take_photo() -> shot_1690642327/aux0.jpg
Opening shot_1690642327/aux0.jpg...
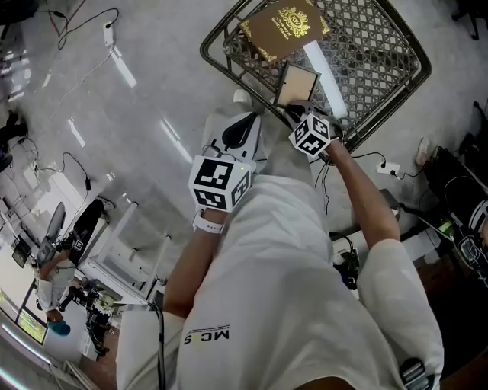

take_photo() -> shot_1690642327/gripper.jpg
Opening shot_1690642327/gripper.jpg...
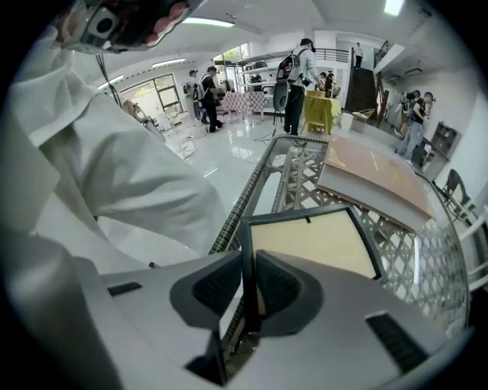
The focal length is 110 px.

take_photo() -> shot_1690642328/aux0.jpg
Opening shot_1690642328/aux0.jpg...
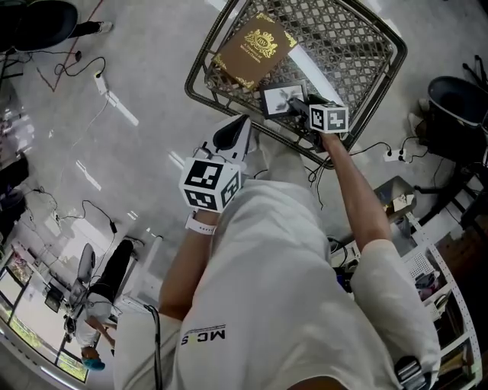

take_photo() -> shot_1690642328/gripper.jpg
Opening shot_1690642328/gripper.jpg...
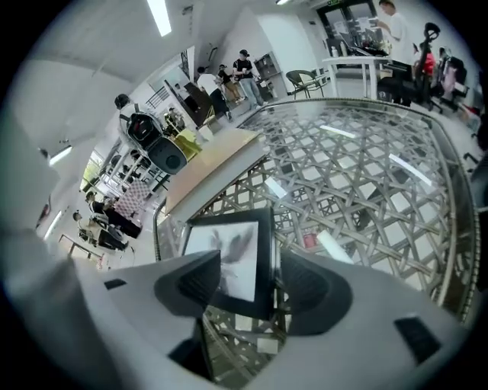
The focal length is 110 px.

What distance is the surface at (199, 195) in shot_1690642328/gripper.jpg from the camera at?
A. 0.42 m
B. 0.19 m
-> B
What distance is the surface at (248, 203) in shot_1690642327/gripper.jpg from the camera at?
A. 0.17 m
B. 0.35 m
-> A
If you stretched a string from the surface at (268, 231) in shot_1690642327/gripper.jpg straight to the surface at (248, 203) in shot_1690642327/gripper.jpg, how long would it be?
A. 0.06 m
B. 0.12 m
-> A
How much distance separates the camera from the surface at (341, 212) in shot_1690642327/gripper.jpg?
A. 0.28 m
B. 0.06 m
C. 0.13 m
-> C
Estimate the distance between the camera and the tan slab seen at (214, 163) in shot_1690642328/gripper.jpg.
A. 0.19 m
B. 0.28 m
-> A
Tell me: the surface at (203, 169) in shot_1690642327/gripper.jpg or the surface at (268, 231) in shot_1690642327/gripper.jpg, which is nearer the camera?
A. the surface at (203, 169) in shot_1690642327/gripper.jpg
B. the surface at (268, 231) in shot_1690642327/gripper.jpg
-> B
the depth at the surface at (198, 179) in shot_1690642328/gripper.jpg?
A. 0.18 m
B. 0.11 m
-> A
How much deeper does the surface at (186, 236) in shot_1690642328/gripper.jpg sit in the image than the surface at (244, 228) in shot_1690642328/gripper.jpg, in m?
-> 0.04 m
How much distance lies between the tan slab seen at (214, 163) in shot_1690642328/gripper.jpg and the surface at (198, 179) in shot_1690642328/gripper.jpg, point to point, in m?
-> 0.04 m
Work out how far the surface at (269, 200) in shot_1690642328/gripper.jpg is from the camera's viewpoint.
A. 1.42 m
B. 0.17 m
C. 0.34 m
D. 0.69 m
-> B
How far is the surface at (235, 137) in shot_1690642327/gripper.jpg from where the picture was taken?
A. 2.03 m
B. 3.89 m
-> A
